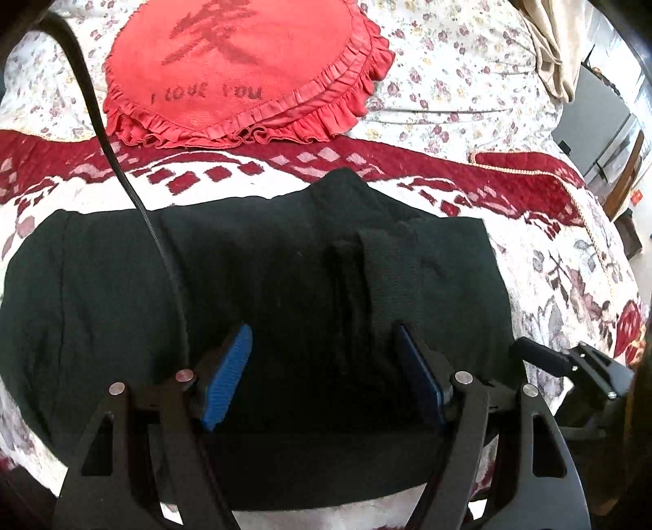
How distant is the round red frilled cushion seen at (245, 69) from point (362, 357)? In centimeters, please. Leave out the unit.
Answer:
29.3
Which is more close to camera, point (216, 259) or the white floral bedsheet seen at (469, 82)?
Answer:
point (216, 259)
